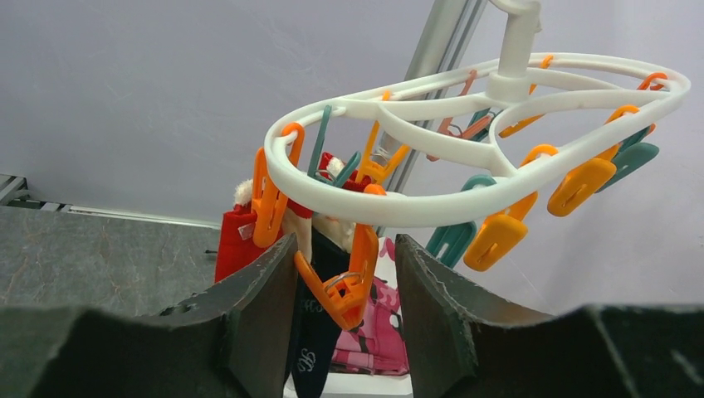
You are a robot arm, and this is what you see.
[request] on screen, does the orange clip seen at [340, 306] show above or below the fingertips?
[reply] The orange clip seen at [340, 306] appears below the fingertips in the image.
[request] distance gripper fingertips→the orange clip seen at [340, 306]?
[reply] 32 millimeters in a straight line.
